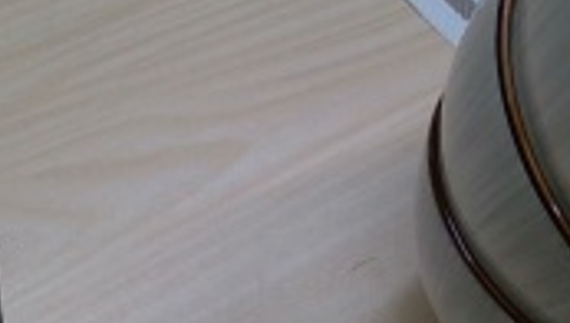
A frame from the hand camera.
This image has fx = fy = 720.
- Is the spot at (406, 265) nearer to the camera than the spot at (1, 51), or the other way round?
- the spot at (406, 265)
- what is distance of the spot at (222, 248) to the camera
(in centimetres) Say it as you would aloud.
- twenty-two centimetres
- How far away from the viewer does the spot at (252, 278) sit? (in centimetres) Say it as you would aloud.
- twenty-one centimetres
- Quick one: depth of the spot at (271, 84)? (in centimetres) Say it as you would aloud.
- twenty-seven centimetres
